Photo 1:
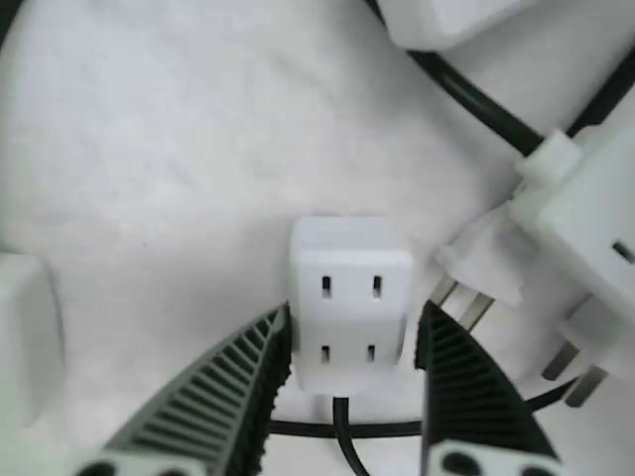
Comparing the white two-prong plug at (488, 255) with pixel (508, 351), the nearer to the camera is the white two-prong plug at (488, 255).
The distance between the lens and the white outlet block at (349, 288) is 0.108 metres.
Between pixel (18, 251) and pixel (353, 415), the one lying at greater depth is pixel (353, 415).
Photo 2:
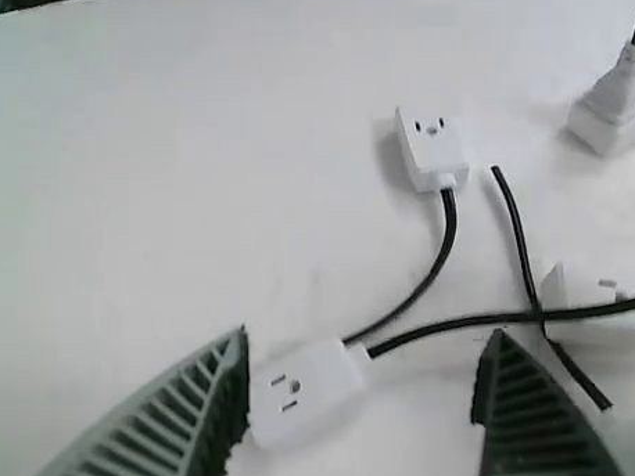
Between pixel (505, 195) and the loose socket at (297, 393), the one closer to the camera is the loose socket at (297, 393).
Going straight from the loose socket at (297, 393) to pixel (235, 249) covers 0.092 metres.
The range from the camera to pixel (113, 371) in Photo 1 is 0.150 metres.
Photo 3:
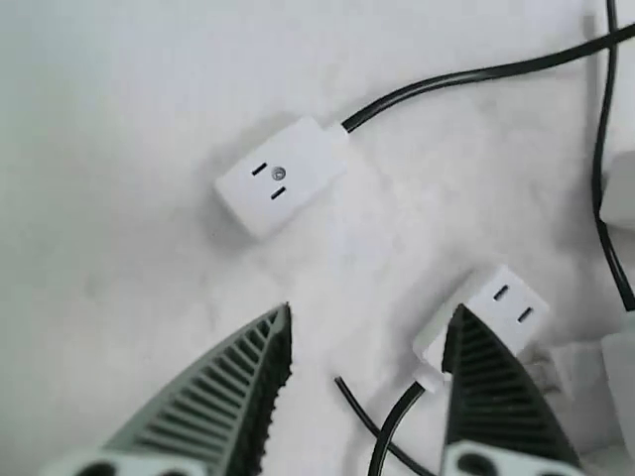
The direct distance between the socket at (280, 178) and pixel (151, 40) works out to 0.093 metres.
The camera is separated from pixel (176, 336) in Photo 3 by 0.202 metres.
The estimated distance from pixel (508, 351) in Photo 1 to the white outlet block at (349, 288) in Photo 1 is 0.077 metres.
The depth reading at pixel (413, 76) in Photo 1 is 0.113 metres.
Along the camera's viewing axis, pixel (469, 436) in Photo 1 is 0.082 metres out.
